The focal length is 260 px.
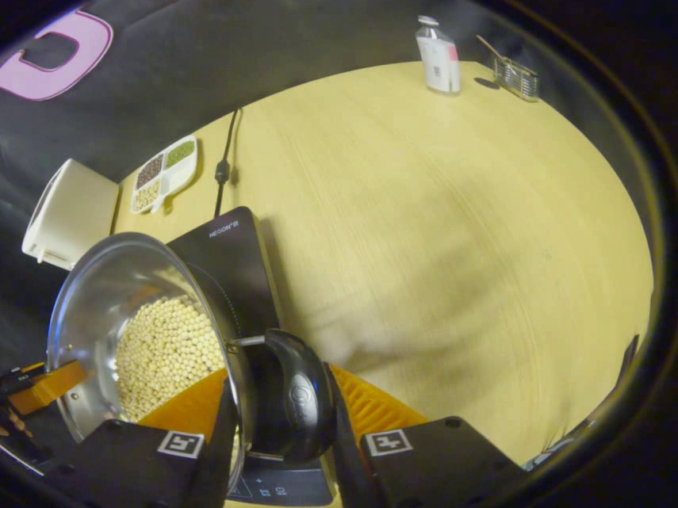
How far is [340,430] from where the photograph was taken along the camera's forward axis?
0.076 meters

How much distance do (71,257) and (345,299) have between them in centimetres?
47.3

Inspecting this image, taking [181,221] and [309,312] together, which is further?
[181,221]

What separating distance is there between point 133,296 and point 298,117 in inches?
14.64

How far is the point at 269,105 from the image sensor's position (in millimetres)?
392

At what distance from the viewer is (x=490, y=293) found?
8.13 inches

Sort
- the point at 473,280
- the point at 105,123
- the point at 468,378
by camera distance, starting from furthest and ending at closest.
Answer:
the point at 105,123
the point at 473,280
the point at 468,378

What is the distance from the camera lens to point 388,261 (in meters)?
0.239

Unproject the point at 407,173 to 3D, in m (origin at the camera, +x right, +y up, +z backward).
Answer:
(0.082, 0.102, -0.273)

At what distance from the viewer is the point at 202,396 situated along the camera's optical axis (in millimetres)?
89

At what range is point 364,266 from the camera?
24.2 cm

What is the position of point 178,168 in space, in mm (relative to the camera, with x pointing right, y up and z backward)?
(-256, 170, -342)

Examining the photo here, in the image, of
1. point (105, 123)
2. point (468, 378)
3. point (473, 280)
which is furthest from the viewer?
point (105, 123)

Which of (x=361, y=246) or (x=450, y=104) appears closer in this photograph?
(x=361, y=246)

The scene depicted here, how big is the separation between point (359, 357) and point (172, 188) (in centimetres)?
37.4

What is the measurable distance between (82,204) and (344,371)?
1.725 feet

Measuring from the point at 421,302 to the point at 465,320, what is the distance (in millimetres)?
47

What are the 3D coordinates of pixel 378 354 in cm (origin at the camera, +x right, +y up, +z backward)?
(3.9, -9.8, -20.6)

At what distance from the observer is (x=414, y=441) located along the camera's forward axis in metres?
0.060

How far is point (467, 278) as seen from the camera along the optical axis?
0.217 metres

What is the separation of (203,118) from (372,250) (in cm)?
44.2

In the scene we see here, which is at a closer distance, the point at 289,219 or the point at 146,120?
the point at 289,219

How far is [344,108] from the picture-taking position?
345mm
